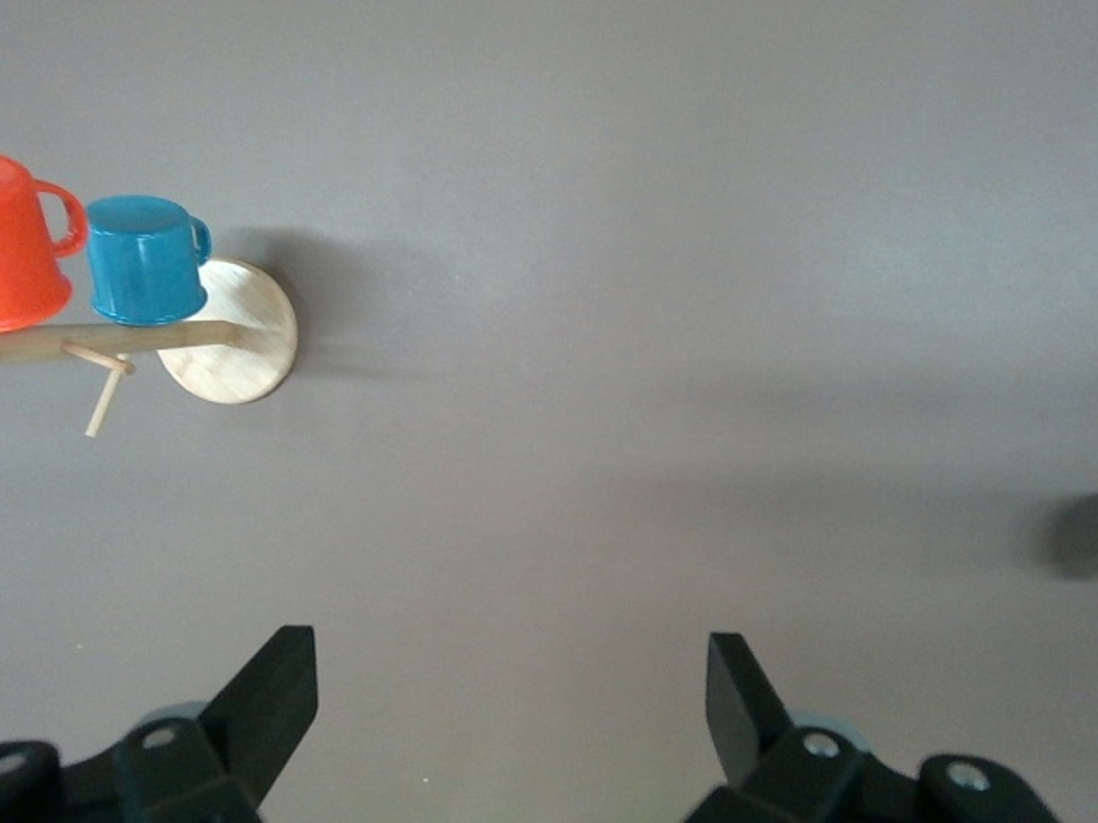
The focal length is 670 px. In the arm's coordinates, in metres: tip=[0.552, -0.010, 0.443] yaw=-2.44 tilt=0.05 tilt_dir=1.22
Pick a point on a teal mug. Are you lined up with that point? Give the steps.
Teal mug: pixel (146, 261)
Spot straight below the gripper: (565, 432)
Gap right in the picture ≈ -0.268 m
Gap up in the picture ≈ 0.140 m
Picture right, in the arm's axes = (cos(yaw), sin(yaw)) = (cos(-2.44), sin(-2.44)) = (-0.764, -0.645)
Picture up, in the arm's axes = (-sin(yaw), cos(yaw)) = (0.645, -0.764)
Move = gap right · picture right + gap up · picture up = -0.268 · (-0.764, -0.645) + 0.140 · (0.645, -0.764) = (0.295, 0.066) m
Goal = tip + move = (0.552, -0.010) + (0.295, 0.066) = (0.847, 0.056) m
Distance to move = √(0.295² + 0.066²) = 0.302 m
Lined up (within 0.02 m)? 0.302 ≥ 0.02, so no
